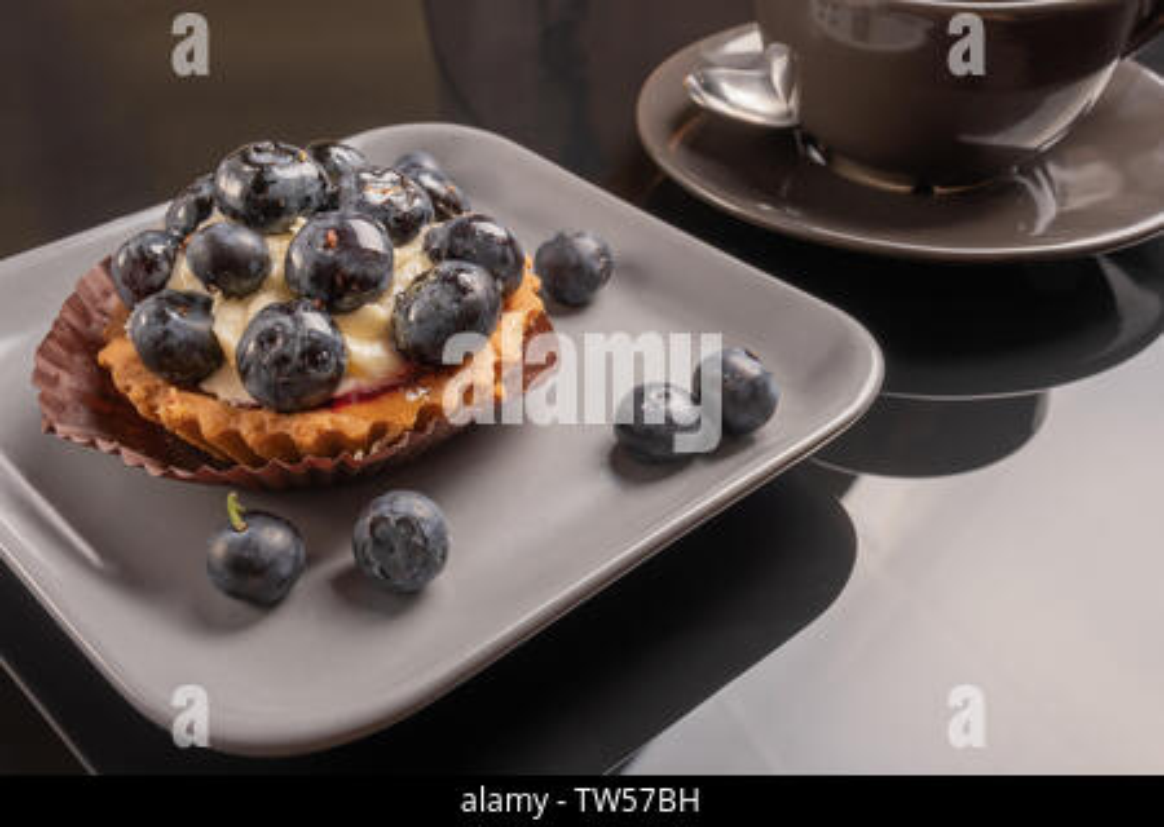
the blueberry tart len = 3.0 inches.
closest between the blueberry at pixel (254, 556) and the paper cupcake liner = The blueberry.
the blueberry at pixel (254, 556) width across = 0.5 inches.
